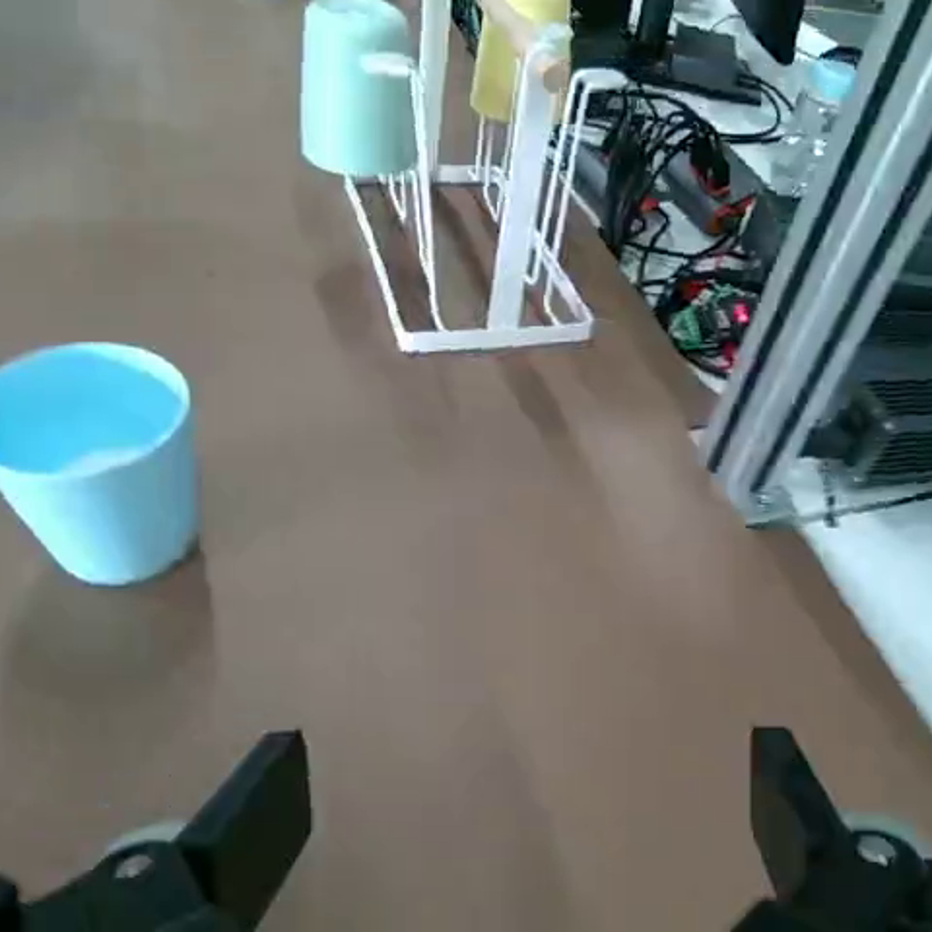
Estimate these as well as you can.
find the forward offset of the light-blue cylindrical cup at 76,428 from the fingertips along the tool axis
17.5 centimetres
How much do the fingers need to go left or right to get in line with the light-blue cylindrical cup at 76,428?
21.0 centimetres left
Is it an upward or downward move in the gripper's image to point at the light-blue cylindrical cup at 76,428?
up
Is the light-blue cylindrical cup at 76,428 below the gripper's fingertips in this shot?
no
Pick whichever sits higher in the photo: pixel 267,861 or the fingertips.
the fingertips
